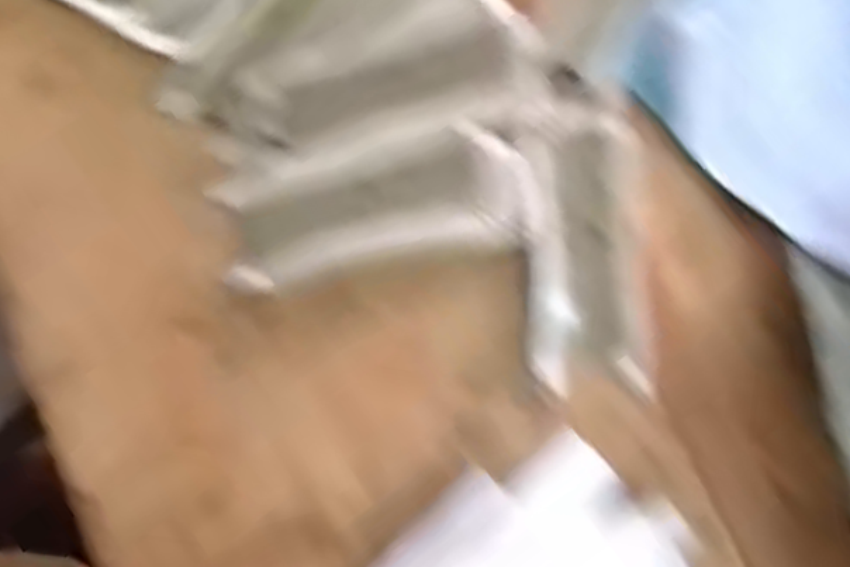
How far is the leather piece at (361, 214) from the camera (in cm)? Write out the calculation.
Edges: (235, 231), (520, 179)
True span ≈ 12.3 cm
Span in pixels = √((520 − 235)² + (231 − 179)²) = 290 px
Focal length ≈ 1000 px
Depth = focal length × true span / span in pixels = 1000 × 12.3 / 290 = 42.4 cm
